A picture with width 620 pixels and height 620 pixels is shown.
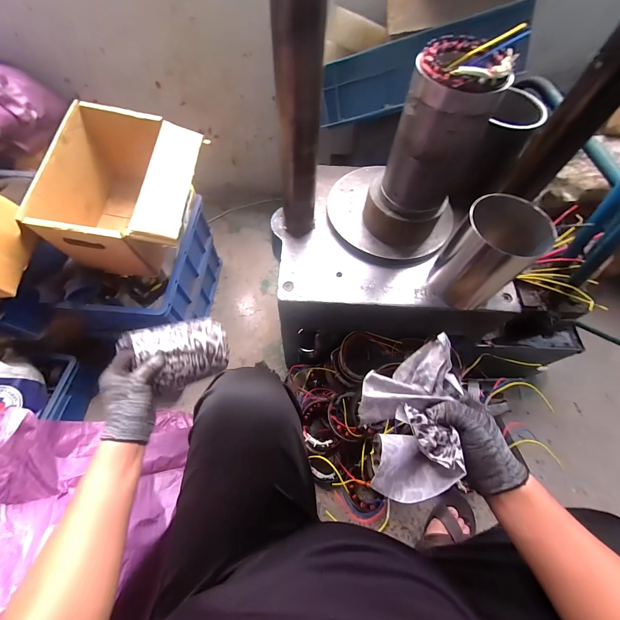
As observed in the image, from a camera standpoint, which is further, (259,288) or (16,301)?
(259,288)

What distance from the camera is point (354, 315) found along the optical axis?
2.701ft

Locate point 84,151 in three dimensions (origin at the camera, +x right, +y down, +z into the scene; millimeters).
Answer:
(-533, -375, 686)

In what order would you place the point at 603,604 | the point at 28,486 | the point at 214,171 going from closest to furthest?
1. the point at 603,604
2. the point at 28,486
3. the point at 214,171

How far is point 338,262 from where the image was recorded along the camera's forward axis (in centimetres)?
58.4

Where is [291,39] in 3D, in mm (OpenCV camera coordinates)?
(-22, -312, 335)

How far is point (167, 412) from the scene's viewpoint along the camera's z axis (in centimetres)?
85.8

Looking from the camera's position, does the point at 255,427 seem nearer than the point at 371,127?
Yes

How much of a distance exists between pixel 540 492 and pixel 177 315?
772 millimetres

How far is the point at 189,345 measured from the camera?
53.6 centimetres

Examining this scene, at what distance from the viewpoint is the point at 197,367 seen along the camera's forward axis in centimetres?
54.8

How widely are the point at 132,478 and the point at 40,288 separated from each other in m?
0.537

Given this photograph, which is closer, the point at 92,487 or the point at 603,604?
the point at 603,604

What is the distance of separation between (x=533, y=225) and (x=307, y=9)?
1.397 ft

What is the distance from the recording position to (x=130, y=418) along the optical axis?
16.31 inches

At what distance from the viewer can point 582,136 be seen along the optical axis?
41.5cm

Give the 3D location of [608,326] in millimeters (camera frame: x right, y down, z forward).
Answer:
(1250, 70, 1215)

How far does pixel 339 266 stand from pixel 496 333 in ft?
1.461

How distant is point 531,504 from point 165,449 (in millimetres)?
660

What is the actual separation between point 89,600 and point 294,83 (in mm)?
656

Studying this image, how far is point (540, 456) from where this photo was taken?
0.842 metres

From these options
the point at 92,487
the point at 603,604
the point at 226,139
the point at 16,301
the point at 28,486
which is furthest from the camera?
the point at 226,139

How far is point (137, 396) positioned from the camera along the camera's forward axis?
1.402ft
